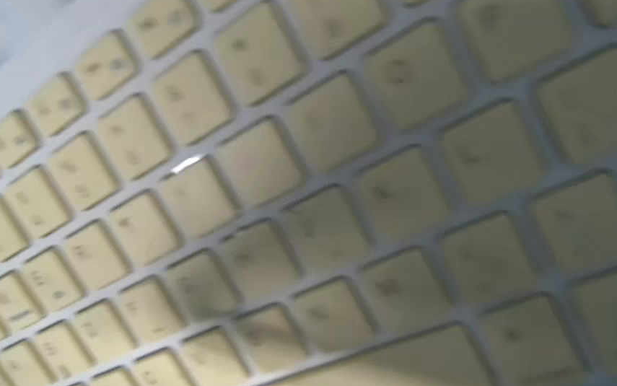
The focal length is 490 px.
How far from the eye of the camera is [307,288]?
109mm

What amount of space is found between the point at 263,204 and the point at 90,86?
0.045 metres

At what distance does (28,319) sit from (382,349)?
0.329 feet

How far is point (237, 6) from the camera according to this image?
3.53 inches

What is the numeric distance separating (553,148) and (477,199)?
15 mm

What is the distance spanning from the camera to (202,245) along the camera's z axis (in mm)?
114

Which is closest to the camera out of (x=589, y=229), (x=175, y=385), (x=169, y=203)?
(x=589, y=229)

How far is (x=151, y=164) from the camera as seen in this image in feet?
0.355

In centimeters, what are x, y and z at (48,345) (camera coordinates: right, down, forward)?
(-7.4, 4.0, 14.3)

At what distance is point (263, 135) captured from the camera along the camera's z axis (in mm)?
97

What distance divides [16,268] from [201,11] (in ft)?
0.296

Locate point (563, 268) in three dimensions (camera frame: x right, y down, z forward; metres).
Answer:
(0.047, 0.012, 0.090)

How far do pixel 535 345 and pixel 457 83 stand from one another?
0.051 metres

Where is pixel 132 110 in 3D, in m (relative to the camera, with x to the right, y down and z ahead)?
(-0.038, -0.017, 0.104)

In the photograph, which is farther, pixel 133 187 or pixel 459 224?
pixel 133 187

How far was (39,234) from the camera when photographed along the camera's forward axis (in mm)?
127

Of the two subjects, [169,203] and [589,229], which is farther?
[169,203]

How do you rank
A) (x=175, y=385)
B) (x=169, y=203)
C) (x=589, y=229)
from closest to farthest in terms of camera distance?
1. (x=589, y=229)
2. (x=169, y=203)
3. (x=175, y=385)

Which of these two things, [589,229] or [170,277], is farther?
[170,277]

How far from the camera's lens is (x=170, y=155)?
0.348 ft

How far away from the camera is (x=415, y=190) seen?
0.092m

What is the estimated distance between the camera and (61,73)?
107 mm

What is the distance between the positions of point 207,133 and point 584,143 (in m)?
0.070
